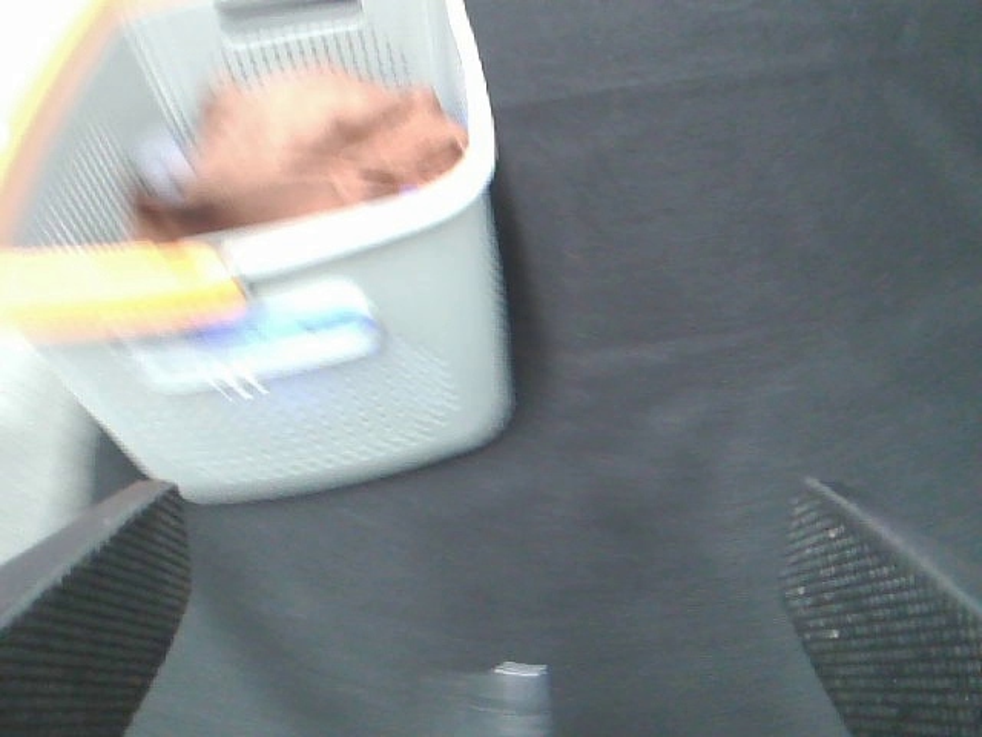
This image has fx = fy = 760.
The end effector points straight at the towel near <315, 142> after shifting 111 millimetres to the left and 12 millimetres up.
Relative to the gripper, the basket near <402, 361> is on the left.
